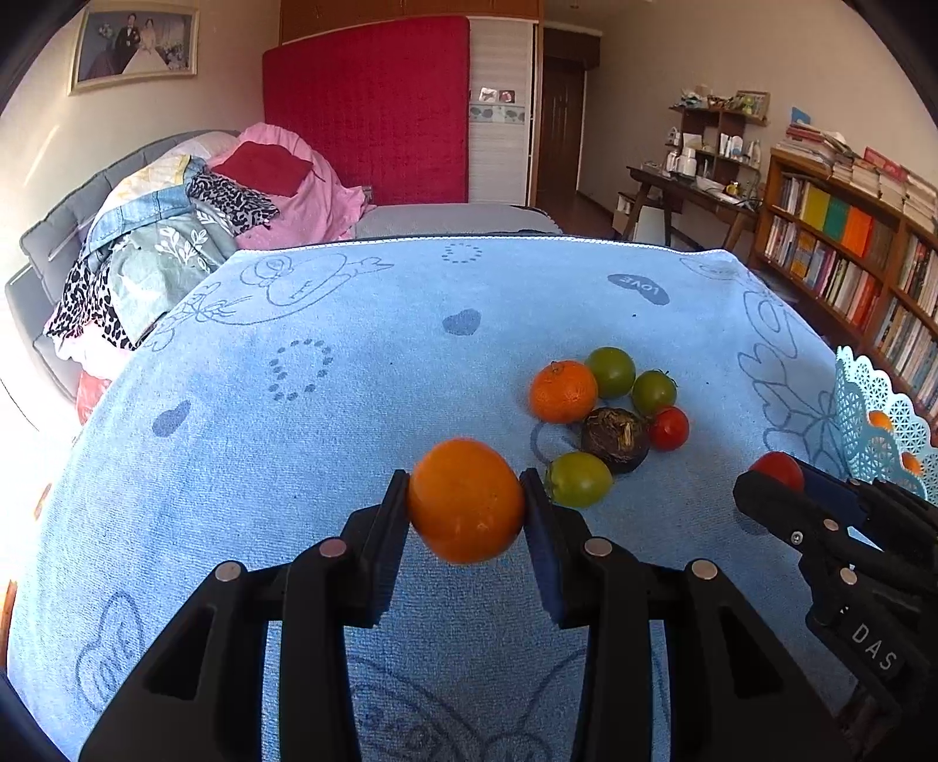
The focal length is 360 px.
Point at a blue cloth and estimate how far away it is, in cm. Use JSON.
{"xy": [265, 414], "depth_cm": 20.4}
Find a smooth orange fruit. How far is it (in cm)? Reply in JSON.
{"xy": [464, 493], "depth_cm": 10.0}
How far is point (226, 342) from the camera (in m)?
0.259
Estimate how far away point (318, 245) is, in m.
0.448
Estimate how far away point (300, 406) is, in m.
0.211
